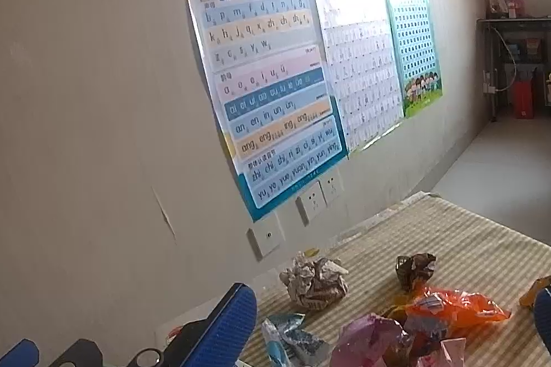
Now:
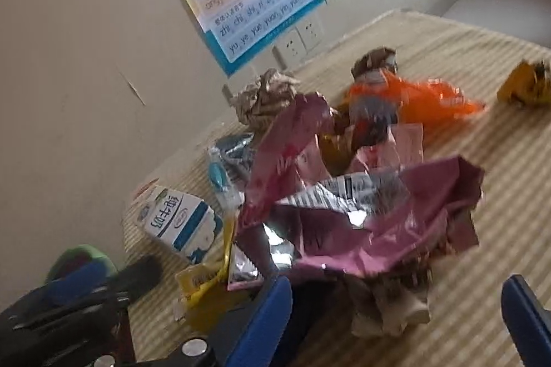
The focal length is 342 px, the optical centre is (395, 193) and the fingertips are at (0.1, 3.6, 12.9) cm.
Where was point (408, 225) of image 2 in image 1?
out of view
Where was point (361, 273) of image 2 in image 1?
out of view
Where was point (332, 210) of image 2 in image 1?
out of view
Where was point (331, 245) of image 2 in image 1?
out of view
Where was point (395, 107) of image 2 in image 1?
[446, 324]
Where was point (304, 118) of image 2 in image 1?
[382, 340]
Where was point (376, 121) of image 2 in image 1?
[431, 336]
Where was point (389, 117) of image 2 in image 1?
[441, 332]
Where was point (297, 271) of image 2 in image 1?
out of view
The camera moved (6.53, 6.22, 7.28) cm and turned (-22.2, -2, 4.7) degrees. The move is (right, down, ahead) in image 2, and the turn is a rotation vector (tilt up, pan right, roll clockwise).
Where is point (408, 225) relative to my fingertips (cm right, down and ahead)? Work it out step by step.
Match in image 1: out of view, so can't triangulate
Depth by eye ~ 15.6 cm
Right of the camera = (x - centre x) * depth / focal length = (408 - 395) * 15.6 / 342 = 0.6 cm
Down from the camera = (y - centre y) * depth / focal length = (225 - 193) * 15.6 / 342 = 1.5 cm
Offset = (right, down, depth) - fingertips = (0.6, 1.5, 15.6) - (0.1, 3.6, 12.9) = (0.5, -2.1, 2.7) cm
Would closing now pinch that exact spot? no
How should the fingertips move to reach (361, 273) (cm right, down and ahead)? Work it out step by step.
Match in image 1: out of view, so can't triangulate
Depth by eye ~ 14.4 cm
Right of the camera = (x - centre x) * depth / focal length = (361 - 395) * 14.4 / 342 = -1.4 cm
Down from the camera = (y - centre y) * depth / focal length = (273 - 193) * 14.4 / 342 = 3.4 cm
Offset = (right, down, depth) - fingertips = (-1.4, 3.4, 14.4) - (0.1, 3.6, 12.9) = (-1.5, -0.2, 1.5) cm
Would closing now pinch that exact spot? maybe
